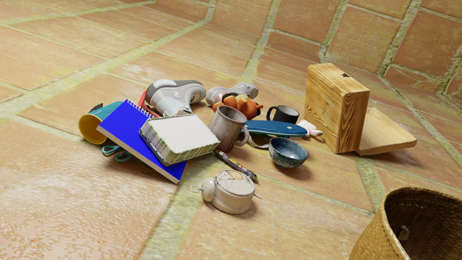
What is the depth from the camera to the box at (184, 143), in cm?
82.3
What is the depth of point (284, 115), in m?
1.105
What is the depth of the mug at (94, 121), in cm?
82.3
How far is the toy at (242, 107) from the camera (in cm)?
110.2
